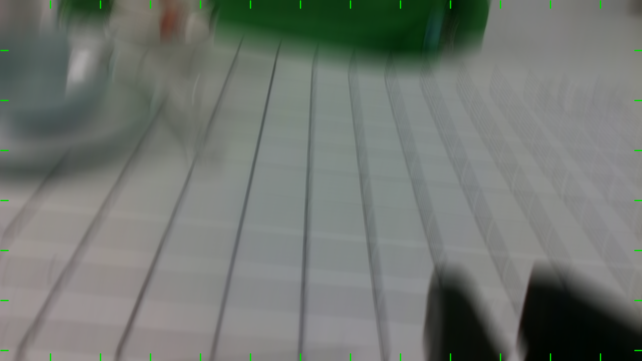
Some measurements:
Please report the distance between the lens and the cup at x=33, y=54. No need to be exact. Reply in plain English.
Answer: Somewhere near 343 mm.
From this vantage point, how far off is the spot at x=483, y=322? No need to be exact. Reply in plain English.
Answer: 89 mm or so.
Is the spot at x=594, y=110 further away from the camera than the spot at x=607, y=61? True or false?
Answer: False.
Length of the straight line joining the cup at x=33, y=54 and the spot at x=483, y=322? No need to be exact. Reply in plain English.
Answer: The distance is about 380 mm.
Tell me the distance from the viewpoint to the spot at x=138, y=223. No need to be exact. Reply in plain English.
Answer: Around 317 mm.
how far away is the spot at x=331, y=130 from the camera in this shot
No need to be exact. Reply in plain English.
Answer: Estimated at 454 mm.
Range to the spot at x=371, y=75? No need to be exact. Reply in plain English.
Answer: Roughly 574 mm from the viewpoint.
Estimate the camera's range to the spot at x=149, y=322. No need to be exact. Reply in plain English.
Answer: 258 mm, roughly.
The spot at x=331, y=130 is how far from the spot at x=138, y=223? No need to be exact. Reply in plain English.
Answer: It comes to 209 mm.
